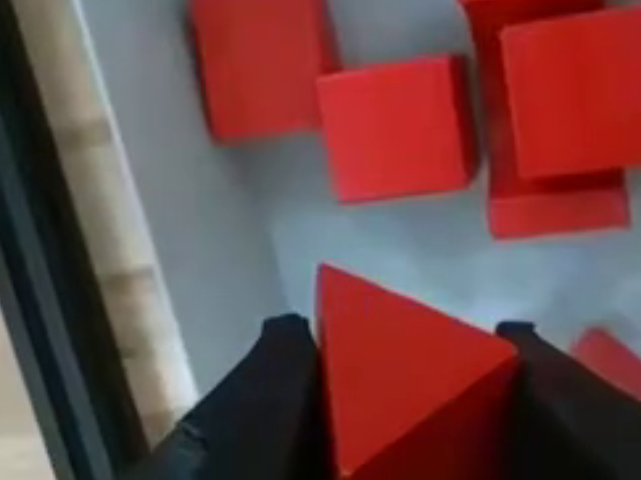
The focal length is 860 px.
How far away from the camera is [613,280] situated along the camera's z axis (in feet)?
0.689

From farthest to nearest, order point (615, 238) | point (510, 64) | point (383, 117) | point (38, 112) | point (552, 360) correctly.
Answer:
point (38, 112), point (615, 238), point (383, 117), point (510, 64), point (552, 360)

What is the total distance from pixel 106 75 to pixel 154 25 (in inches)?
1.08

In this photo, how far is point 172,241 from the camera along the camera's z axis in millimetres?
188

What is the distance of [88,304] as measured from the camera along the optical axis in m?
0.248

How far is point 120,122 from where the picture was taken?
7.01 inches

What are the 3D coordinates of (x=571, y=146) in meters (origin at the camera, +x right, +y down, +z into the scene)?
(0.049, -0.018, 0.167)

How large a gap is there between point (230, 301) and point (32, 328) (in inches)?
2.75

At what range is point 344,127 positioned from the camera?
7.48 inches

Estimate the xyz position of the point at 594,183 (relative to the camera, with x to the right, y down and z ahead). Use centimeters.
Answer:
(5.8, -1.2, 17.9)

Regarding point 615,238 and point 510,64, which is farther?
point 615,238

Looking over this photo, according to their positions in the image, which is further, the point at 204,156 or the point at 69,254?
the point at 69,254

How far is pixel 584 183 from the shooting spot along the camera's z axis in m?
0.180

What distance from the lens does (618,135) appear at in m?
0.163

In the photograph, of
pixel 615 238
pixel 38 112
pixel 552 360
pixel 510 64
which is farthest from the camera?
pixel 38 112

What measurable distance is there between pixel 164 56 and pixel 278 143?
0.133 feet

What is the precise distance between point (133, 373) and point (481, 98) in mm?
131

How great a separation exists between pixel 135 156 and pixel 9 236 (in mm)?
77

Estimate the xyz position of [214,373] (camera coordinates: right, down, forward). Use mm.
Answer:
(-24, 30, 195)

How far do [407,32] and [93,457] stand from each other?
0.148m

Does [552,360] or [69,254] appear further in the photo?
[69,254]

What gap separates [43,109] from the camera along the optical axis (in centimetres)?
24.4

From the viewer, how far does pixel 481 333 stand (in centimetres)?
9.2
